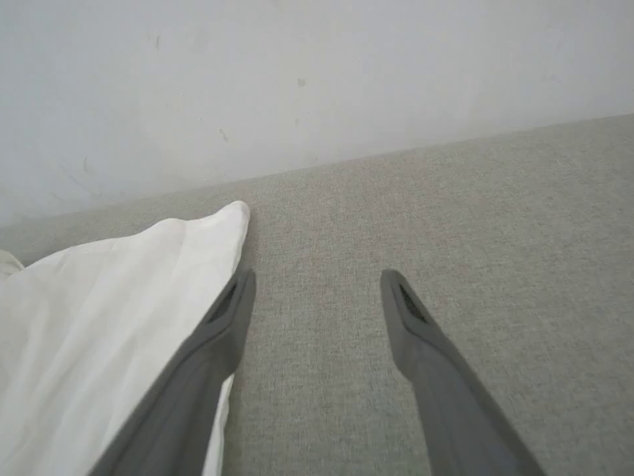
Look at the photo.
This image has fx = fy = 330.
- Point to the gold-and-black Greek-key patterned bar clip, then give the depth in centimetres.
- Not in the image.
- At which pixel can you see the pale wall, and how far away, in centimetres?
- [293, 66], 39.4 cm
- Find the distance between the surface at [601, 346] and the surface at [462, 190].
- 14.2 cm.
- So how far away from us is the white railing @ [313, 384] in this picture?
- Not in frame.
